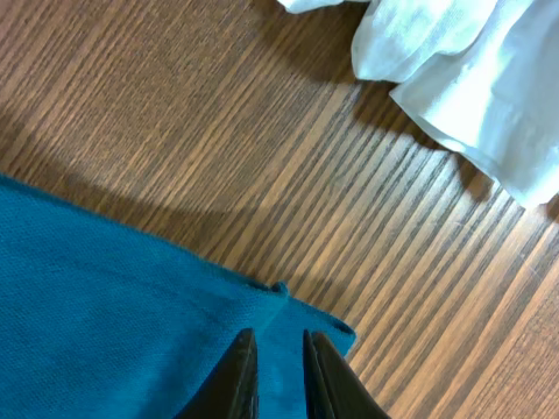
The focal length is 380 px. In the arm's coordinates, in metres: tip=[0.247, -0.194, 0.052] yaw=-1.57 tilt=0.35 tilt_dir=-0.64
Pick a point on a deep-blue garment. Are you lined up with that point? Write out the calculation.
Deep-blue garment: pixel (80, 319)
Spot straight below the gripper: (256, 271)
Offset right in the image ≈ -0.067 m
Offset up in the image ≈ -0.014 m
Image right, in the arm's axes = (cos(yaw), sin(yaw)) = (cos(-1.57), sin(-1.57)) = (0.001, -1.000)
Image up, in the arm's axes = (-sin(yaw), cos(yaw)) = (1.000, 0.001)
Move = offset right * image right + offset up * image up = -0.067 * (0.001, -1.000) + (-0.014) * (1.000, 0.001) = (-0.014, 0.067) m
Target = tip + move = (0.247, -0.194) + (-0.014, 0.067) = (0.233, -0.127) m
Length of the move = sqrt((-0.014)^2 + 0.067^2) = 0.068 m
Lined up (within 0.02 m)? 0.068 >= 0.02, so no
